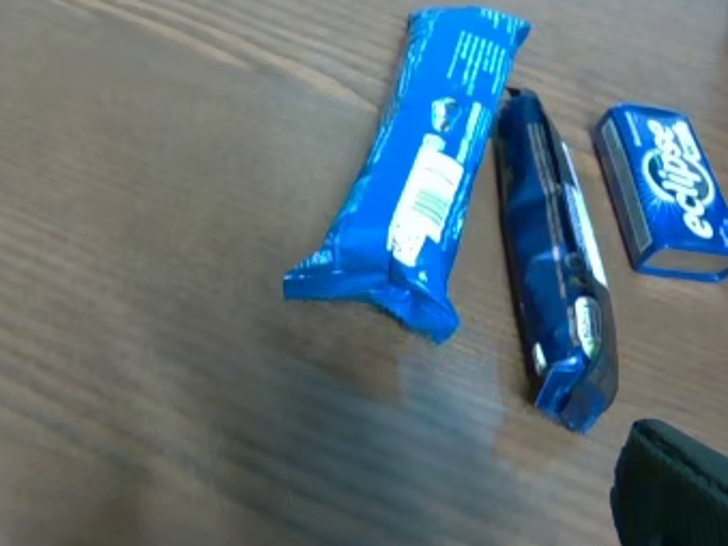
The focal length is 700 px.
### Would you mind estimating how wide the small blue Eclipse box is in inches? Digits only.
1.6

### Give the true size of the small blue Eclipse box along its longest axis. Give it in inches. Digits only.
3.1

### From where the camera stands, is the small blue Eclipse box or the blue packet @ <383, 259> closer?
blue packet

